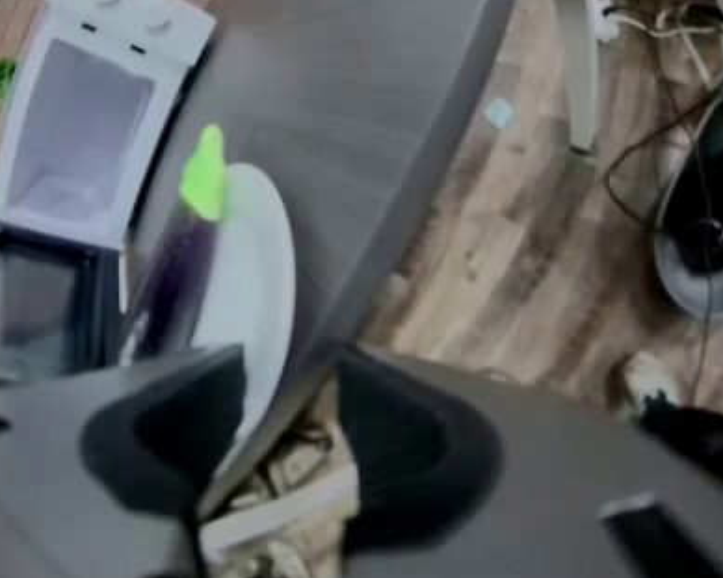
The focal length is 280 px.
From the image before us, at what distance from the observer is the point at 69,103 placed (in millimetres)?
285

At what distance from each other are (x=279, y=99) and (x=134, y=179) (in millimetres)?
366

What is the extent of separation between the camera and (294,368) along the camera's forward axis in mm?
123

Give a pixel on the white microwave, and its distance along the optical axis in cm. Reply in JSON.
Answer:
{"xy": [82, 114], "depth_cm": 32.2}

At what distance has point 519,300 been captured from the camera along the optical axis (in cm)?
67.8

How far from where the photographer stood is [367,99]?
0.094 meters

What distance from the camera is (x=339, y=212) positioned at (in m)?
0.099

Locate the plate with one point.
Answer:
(255, 281)

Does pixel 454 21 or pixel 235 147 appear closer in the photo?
pixel 454 21

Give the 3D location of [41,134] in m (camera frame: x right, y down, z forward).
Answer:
(-0.572, -0.244, 0.244)

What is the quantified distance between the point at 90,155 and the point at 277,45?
605mm

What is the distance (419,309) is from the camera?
0.820 metres

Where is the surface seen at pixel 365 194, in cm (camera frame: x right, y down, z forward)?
(0.2, -3.2, 9.2)

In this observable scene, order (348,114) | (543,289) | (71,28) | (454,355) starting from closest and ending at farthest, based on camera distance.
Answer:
1. (348,114)
2. (71,28)
3. (543,289)
4. (454,355)

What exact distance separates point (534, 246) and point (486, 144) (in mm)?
311

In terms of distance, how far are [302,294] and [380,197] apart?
55mm

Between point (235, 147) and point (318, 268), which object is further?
point (235, 147)

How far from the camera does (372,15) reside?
0.092 metres

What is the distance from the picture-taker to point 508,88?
676mm
